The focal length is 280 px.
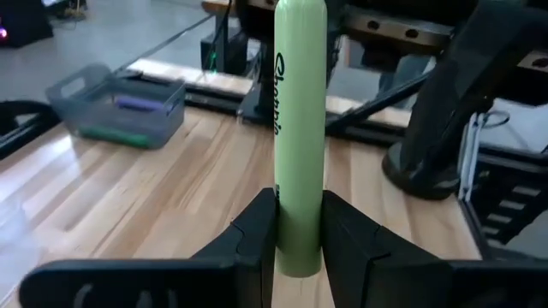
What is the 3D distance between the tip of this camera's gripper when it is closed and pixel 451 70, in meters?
0.085

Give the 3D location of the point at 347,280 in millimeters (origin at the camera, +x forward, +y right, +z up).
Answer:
(71, 18, -32)

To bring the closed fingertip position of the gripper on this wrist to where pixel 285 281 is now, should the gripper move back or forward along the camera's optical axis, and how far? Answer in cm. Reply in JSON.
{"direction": "forward", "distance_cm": 22.1}

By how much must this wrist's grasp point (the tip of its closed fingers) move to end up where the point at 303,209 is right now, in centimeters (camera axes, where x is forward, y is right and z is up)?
(-1.8, -0.1, 0.2)

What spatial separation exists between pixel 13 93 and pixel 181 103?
2.389 m

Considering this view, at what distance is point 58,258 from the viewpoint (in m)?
0.320

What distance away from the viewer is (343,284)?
2.92 inches

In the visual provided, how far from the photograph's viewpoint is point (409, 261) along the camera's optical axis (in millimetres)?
58

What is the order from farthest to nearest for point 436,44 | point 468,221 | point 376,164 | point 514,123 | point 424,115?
1. point 514,123
2. point 376,164
3. point 468,221
4. point 436,44
5. point 424,115

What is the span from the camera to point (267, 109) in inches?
22.41

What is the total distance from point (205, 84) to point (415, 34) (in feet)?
1.978

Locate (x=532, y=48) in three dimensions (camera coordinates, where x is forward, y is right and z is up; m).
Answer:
(0.113, 0.106, 0.045)

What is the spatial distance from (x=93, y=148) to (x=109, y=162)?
50 millimetres

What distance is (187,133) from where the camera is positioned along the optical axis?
1.745ft

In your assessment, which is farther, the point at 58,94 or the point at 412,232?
the point at 58,94

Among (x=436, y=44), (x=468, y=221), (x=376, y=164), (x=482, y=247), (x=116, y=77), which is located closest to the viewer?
(x=436, y=44)

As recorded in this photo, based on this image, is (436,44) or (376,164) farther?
(376,164)

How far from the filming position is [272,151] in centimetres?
52.0

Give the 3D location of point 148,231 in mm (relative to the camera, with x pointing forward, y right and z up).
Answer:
(361, -167, -98)

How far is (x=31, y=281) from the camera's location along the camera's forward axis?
3.5cm

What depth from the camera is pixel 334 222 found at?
0.264 feet

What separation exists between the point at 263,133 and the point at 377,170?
22.8 cm

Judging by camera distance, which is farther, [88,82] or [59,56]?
[59,56]

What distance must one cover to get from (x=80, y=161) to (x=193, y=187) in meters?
0.193

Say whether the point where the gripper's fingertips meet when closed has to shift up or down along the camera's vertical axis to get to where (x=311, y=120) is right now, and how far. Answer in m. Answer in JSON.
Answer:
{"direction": "up", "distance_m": 0.031}

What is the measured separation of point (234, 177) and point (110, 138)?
0.231 m

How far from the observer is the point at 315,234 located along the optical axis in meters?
0.095
